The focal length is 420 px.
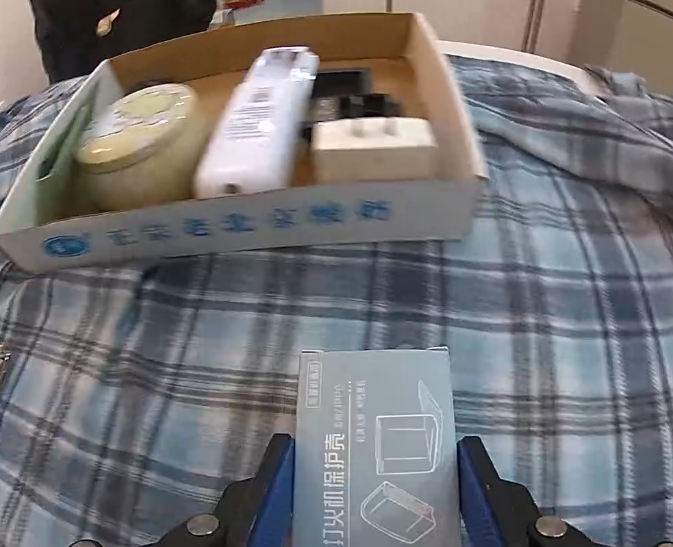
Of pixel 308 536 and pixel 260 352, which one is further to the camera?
pixel 260 352

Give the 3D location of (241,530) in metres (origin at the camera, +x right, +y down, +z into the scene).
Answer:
(-0.021, 0.051, 0.073)

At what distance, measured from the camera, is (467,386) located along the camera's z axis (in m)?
0.143

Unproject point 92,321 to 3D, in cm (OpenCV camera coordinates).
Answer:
(-11.4, 1.8, 17.2)

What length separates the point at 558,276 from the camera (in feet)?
0.561

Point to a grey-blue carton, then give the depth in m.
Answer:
(377,463), 0.105 m

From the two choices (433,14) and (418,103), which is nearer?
(418,103)

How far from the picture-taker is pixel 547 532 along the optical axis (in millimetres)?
63

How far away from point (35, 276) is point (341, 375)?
0.182 meters

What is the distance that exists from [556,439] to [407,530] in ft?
0.233

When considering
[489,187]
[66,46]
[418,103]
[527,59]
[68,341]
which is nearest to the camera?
[68,341]

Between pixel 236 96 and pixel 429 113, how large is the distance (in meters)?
0.113

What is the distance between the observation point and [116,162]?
0.172m

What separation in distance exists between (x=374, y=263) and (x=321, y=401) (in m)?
0.077

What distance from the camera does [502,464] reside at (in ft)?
0.411

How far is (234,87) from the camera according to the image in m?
0.274

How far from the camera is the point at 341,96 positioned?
18.7 centimetres

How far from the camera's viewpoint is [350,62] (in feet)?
0.923
